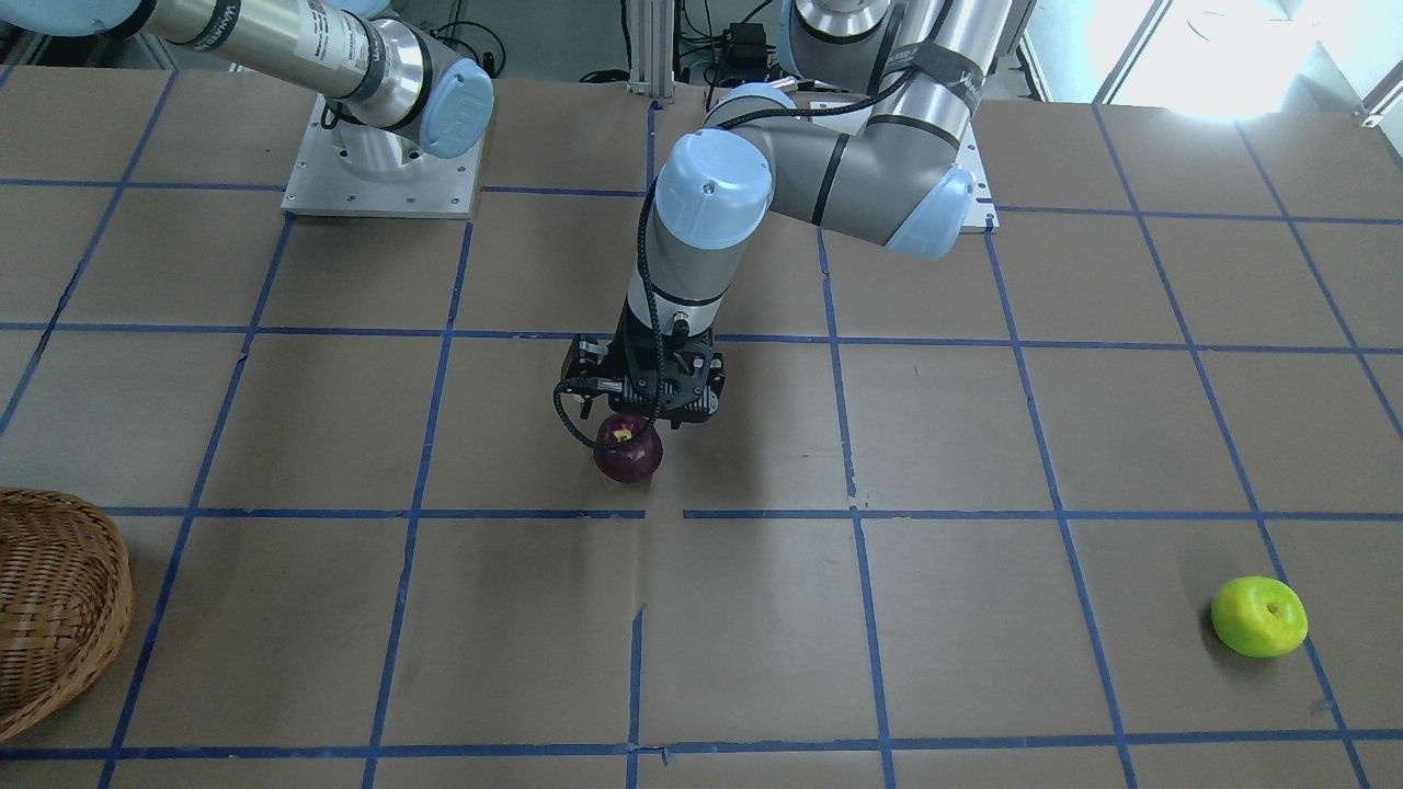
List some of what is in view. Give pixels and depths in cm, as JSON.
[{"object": "black power adapter", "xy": [741, 49], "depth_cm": 223.1}]
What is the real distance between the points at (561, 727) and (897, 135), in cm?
61.3
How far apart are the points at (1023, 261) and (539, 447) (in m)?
0.703
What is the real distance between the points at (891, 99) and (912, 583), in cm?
50.2
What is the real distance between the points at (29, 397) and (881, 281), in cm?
104.9
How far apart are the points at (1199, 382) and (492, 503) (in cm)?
89.2
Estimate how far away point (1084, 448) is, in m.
0.921
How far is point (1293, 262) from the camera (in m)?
1.090
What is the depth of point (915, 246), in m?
0.595
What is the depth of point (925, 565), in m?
0.838
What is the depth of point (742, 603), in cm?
80.5
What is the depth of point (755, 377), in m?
0.949
